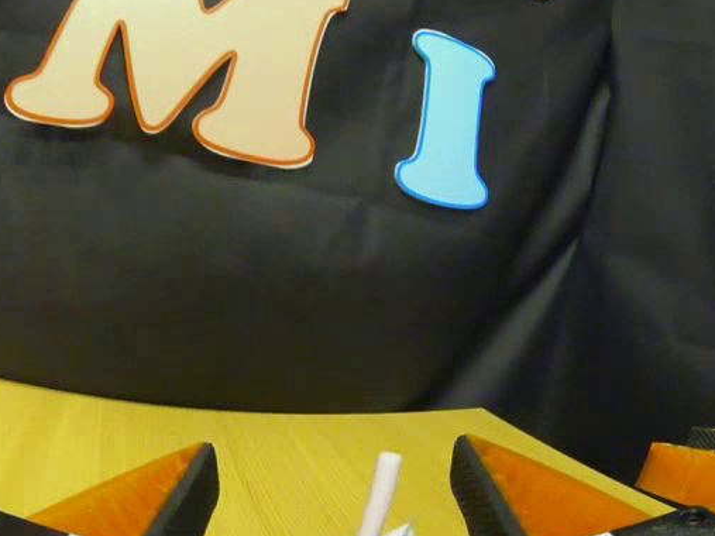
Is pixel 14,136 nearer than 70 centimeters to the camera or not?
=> Yes
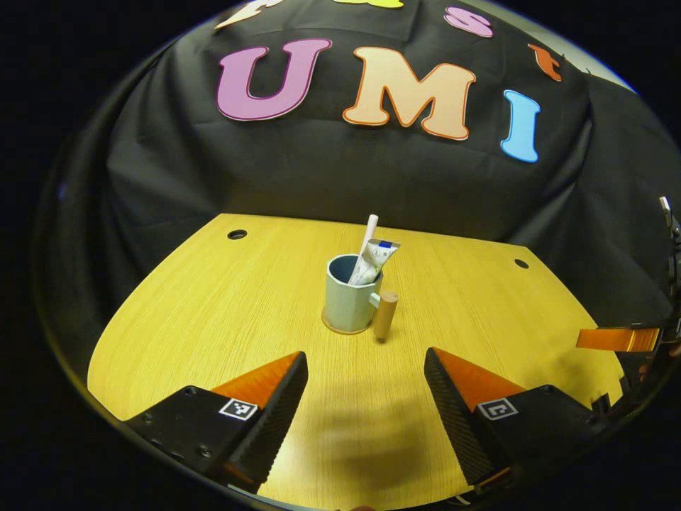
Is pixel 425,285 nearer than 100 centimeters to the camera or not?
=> Yes
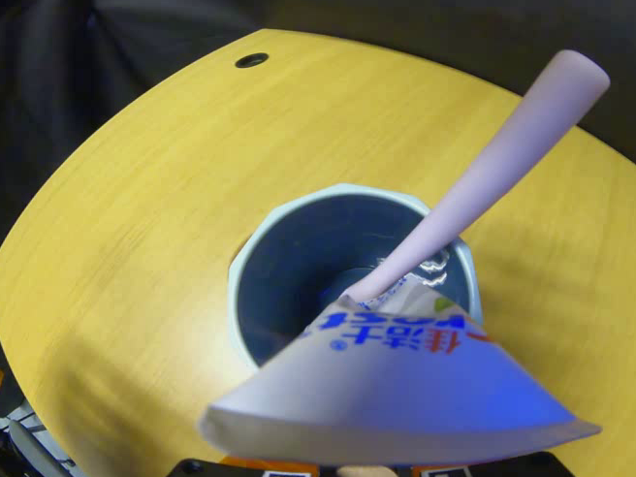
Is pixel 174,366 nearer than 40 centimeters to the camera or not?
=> Yes
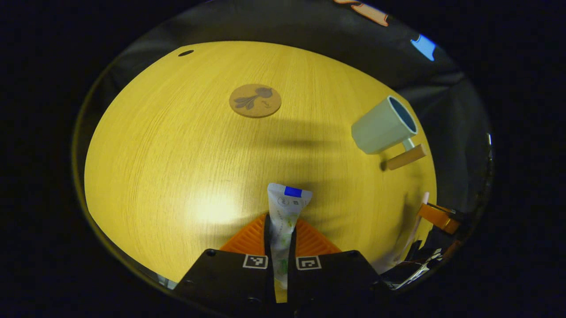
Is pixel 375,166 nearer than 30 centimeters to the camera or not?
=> Yes
